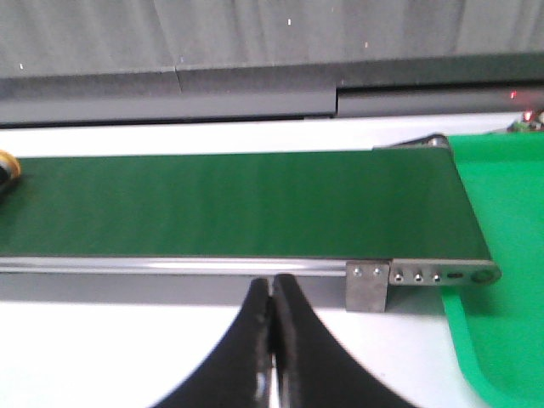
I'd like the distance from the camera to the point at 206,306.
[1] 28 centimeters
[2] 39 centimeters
[2] 39 centimeters
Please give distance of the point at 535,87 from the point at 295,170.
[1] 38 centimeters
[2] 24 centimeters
[1] 38 centimeters
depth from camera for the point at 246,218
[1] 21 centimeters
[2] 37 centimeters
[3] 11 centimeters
[2] 37 centimeters
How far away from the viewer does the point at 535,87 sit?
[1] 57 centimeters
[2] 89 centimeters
[1] 57 centimeters
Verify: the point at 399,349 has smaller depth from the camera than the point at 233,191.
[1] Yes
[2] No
[1] Yes
